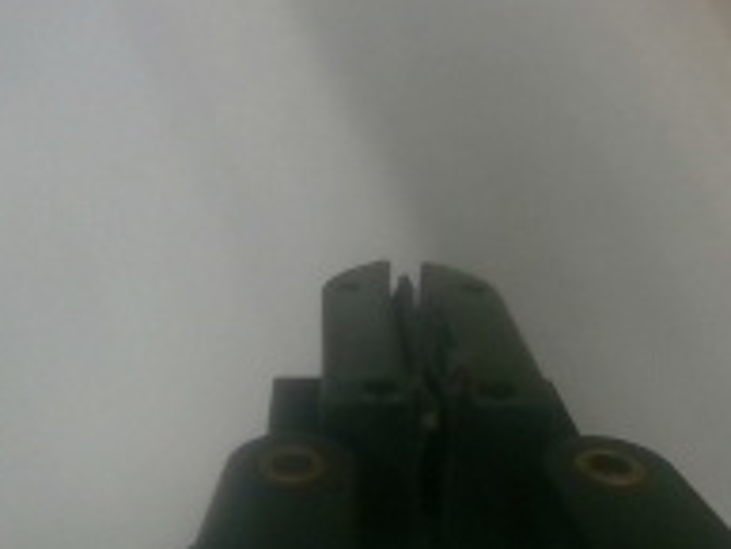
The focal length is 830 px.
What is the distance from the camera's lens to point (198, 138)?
22.4 centimetres

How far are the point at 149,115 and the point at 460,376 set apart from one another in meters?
0.168

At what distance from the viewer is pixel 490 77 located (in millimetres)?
236

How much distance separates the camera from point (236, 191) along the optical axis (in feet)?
0.730

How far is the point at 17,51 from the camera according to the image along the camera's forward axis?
0.224 meters

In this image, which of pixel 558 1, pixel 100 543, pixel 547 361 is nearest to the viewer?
pixel 100 543

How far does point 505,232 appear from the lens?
0.228 m

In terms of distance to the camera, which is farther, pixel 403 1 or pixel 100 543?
pixel 403 1

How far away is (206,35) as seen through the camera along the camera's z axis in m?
0.231

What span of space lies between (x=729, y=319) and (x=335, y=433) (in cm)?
18.2

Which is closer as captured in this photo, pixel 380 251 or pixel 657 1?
pixel 380 251

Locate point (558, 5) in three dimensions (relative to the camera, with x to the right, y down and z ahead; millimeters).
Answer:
(56, -78, 243)

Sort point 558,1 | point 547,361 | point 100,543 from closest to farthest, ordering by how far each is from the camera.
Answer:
point 100,543 < point 547,361 < point 558,1

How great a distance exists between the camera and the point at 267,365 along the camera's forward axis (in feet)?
0.701

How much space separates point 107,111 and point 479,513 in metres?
0.179

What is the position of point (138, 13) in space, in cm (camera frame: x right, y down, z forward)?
(-6.4, -7.4, 23.0)

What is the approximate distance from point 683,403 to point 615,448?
16.2cm

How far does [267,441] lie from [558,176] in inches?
6.87

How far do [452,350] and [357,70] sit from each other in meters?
0.161

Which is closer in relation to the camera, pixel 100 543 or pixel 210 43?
pixel 100 543

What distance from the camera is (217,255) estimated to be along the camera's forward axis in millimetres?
219

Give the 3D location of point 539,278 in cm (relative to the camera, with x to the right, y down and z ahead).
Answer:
(4.7, 0.1, 22.6)

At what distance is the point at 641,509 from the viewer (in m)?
0.067
